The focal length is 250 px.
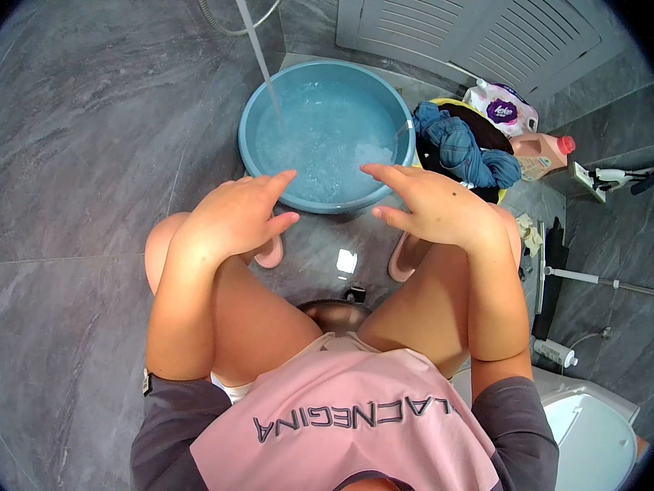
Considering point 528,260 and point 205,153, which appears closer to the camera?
point 205,153

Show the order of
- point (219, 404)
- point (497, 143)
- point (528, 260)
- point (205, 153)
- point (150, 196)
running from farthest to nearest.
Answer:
1. point (528, 260)
2. point (497, 143)
3. point (205, 153)
4. point (150, 196)
5. point (219, 404)

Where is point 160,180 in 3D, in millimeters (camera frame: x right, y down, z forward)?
(-273, -111, 341)

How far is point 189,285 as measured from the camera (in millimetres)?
211

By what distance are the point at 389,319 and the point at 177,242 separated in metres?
0.353

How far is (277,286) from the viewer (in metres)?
0.754

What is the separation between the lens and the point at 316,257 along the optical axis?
0.760 meters

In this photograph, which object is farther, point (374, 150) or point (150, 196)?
point (374, 150)

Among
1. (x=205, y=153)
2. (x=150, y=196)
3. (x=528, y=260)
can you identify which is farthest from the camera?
(x=528, y=260)

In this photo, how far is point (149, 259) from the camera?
269mm

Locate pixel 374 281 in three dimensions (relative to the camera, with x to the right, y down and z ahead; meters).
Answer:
(0.145, 0.110, 0.758)

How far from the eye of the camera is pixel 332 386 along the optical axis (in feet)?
0.852

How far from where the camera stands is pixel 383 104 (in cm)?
70.5

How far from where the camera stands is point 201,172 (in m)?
0.478

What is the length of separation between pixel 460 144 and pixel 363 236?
0.399m

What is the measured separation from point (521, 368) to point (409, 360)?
6.84 inches

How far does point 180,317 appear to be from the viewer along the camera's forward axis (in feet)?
0.716

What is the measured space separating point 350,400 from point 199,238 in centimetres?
23.7

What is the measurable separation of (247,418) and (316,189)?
0.574 metres

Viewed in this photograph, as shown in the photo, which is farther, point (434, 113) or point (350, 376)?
point (434, 113)

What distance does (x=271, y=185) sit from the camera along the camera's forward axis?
10.51 inches

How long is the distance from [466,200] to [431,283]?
0.168 metres

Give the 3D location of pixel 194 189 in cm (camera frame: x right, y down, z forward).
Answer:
(-27.7, -12.0, 47.1)
